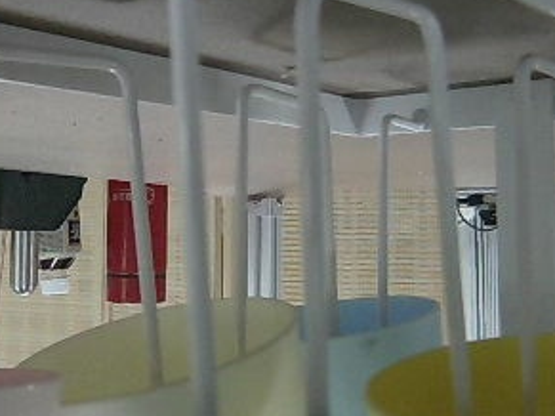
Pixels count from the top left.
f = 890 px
Operator: Looking at this photo, what's the depth of the spot at (283, 86)?
Robot: About 28.6 centimetres from the camera.
Operator: please estimate depth for the spot at (134, 42)
Robot: Its depth is about 23.0 centimetres.
Operator: Of the spot at (496, 83) and the spot at (542, 67), which sits deeper in the scene?
Robot: The farther one is the spot at (496, 83).
Operator: Which is at less depth: the spot at (166, 12) or the spot at (317, 254)?
Robot: The spot at (317, 254).
Operator: I'd like to know the distance between the spot at (166, 12) and the spot at (317, 254).
Robot: Best guess: 7.8 centimetres.
Operator: Give the depth of the spot at (123, 21) relative to the camera.
Robot: 20.8 centimetres.
